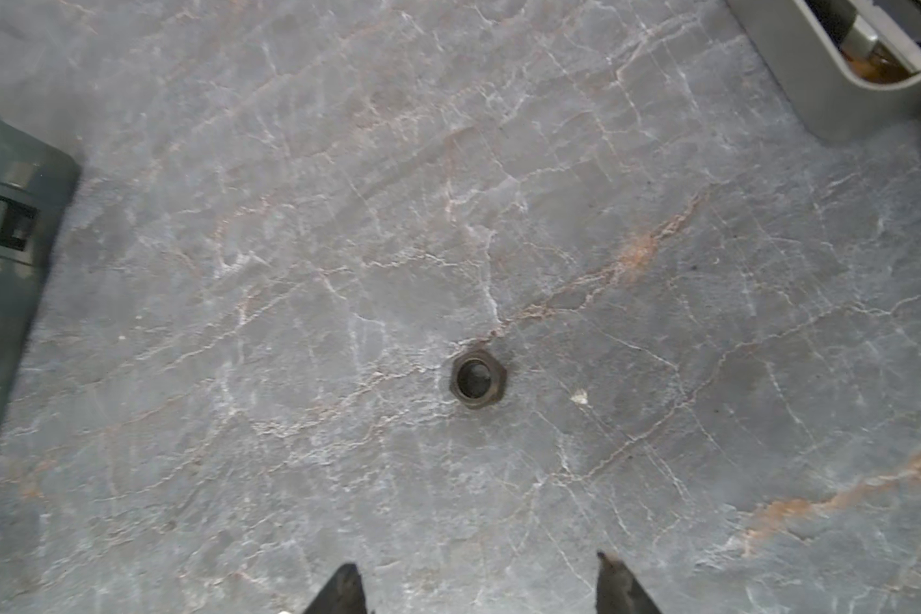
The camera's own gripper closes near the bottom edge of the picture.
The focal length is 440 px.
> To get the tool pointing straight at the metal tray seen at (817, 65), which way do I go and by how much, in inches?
Go 4.5 in right and 3.8 in up.
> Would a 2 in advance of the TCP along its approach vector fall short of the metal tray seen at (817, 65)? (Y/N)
Y
